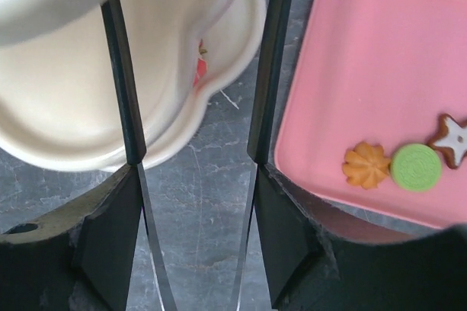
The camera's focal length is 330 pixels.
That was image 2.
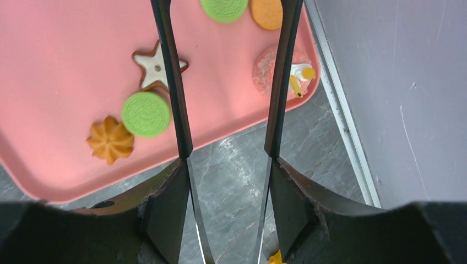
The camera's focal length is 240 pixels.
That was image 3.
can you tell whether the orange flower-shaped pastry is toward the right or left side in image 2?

Right

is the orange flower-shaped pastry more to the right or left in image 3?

Left

